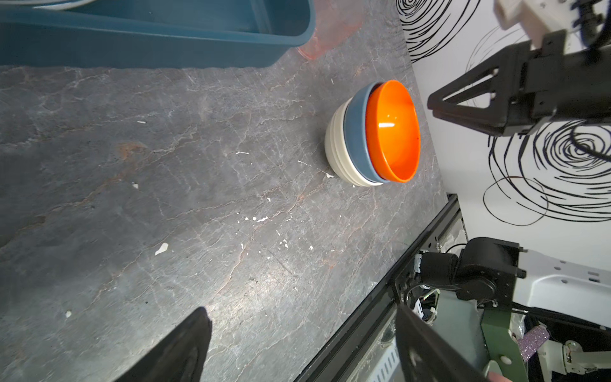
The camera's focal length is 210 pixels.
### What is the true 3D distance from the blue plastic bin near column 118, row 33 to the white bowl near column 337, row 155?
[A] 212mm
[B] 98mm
[A]

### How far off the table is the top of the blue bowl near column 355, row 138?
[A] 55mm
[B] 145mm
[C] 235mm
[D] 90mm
[D]

